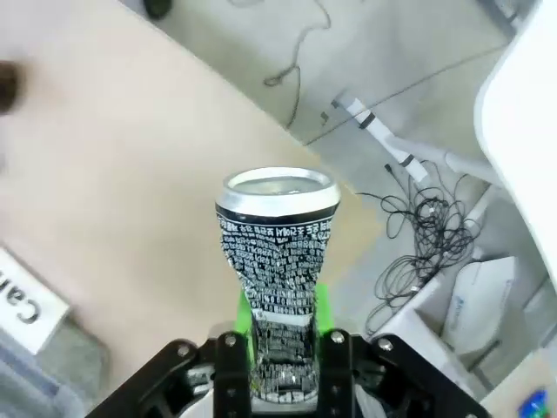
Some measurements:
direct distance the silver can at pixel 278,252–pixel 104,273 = 244 mm
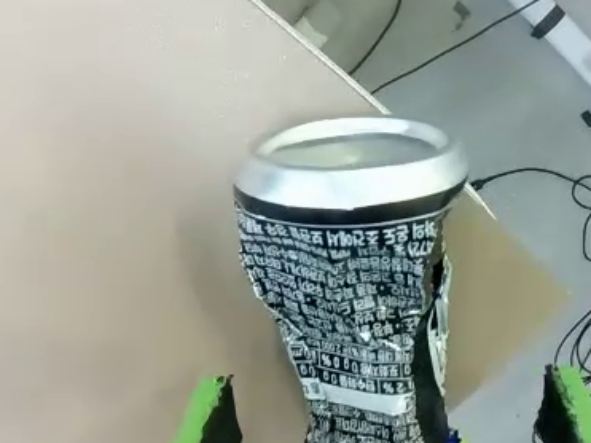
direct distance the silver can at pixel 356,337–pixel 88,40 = 105 mm
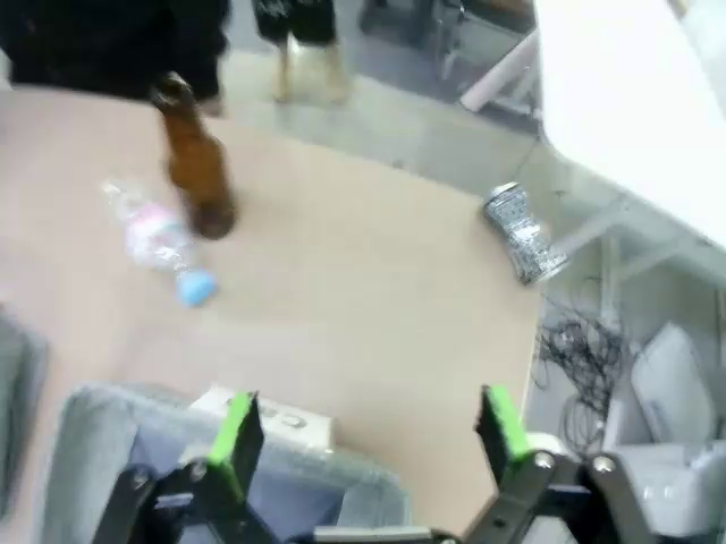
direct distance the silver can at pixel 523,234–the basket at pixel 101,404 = 444 mm
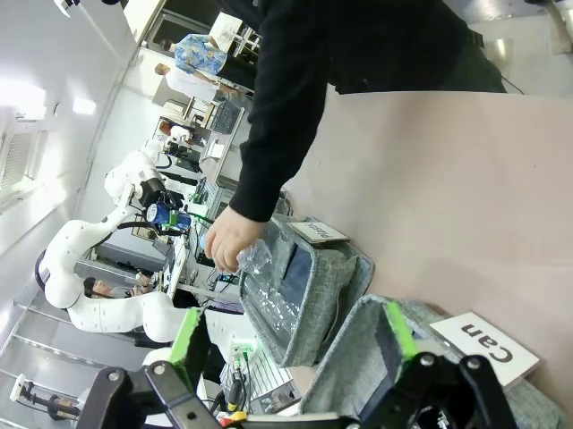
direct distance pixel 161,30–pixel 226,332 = 6252 mm
